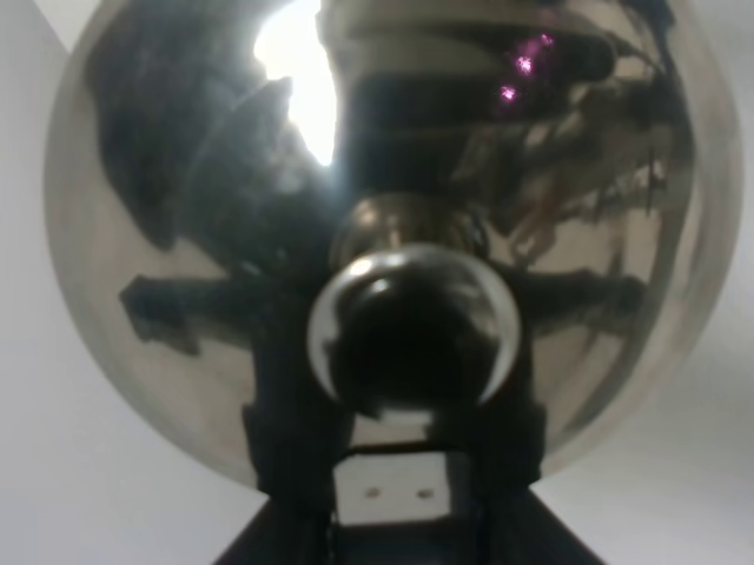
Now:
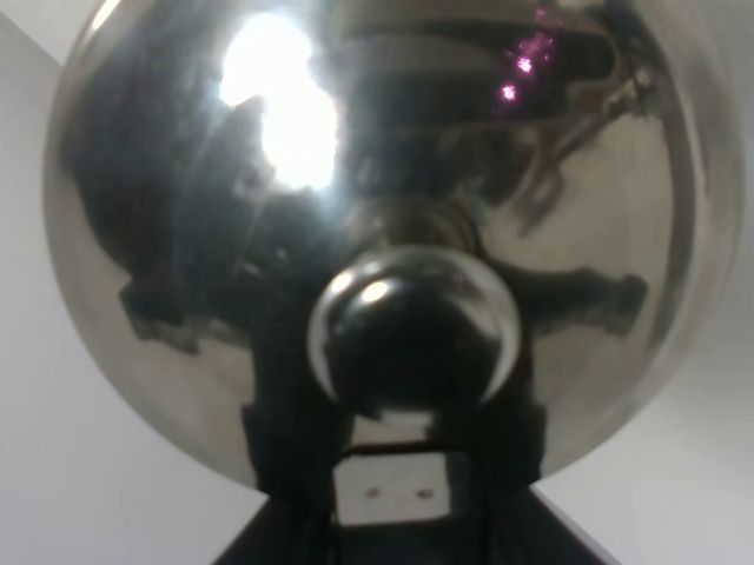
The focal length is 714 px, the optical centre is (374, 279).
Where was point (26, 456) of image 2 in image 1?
out of view
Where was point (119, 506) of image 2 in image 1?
out of view
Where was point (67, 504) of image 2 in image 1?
out of view
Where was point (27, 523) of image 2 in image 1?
out of view
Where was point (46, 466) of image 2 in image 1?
out of view
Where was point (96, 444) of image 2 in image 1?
out of view
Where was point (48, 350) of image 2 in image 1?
out of view
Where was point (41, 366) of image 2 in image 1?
out of view
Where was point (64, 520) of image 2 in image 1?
out of view
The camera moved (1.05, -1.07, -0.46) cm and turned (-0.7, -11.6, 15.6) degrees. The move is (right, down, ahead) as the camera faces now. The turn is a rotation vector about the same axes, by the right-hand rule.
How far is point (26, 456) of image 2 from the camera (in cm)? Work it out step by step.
Same point in image 1: out of view, so can't triangulate
Depth ≈ 32.4 cm
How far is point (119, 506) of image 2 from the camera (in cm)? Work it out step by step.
Same point in image 1: out of view, so can't triangulate
Depth ≈ 32.7 cm
